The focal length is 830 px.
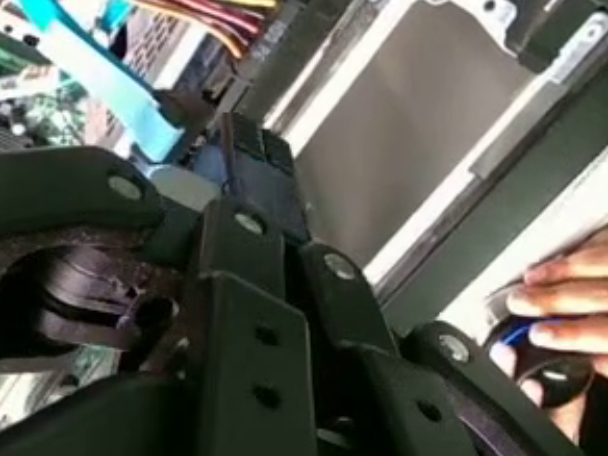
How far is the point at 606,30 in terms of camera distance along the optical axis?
0.695ft

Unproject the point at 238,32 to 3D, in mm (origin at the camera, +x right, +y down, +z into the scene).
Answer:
(-16, -48, 202)

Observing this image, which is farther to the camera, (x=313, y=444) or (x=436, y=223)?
(x=436, y=223)

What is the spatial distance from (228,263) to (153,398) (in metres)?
0.029

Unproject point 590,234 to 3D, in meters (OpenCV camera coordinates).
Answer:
(0.162, 0.004, 0.494)

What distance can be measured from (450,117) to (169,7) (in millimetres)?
111

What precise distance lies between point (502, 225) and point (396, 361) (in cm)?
14.0

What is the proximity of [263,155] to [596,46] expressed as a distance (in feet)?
0.344

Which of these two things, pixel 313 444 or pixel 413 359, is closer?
pixel 313 444

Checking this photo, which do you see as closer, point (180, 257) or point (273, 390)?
point (273, 390)

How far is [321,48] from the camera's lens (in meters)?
0.217

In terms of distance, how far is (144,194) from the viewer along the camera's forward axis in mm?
113

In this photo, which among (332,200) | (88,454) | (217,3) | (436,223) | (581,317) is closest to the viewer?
(88,454)

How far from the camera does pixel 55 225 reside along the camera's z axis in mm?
96

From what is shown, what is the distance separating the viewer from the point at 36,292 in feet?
0.347

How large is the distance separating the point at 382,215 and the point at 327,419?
185 millimetres

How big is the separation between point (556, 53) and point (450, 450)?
14.5cm

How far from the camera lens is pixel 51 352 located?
10.6cm

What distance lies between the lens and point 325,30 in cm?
21.3

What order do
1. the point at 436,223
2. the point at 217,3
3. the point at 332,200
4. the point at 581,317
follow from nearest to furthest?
the point at 217,3 < the point at 436,223 < the point at 332,200 < the point at 581,317

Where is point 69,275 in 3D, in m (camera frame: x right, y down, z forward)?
(-0.031, 0.006, 0.106)

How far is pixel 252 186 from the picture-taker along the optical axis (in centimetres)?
14.3

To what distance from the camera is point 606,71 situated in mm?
213
